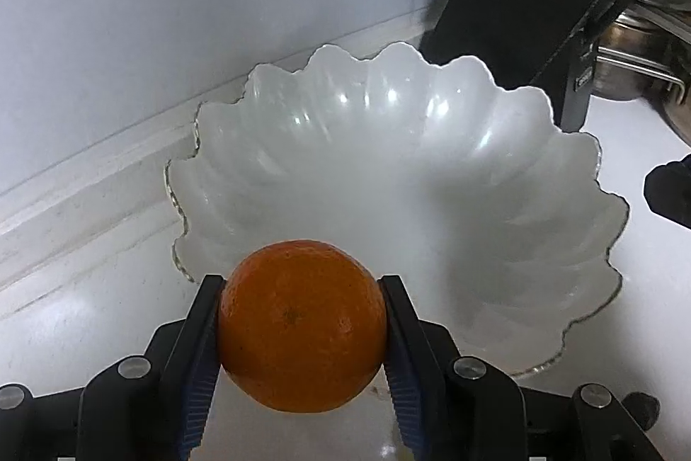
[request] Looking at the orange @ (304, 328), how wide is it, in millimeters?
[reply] Around 38 mm.
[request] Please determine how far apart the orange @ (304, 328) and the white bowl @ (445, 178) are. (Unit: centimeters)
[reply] Around 26.1 cm.
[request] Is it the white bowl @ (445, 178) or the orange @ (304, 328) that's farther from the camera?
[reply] The white bowl.
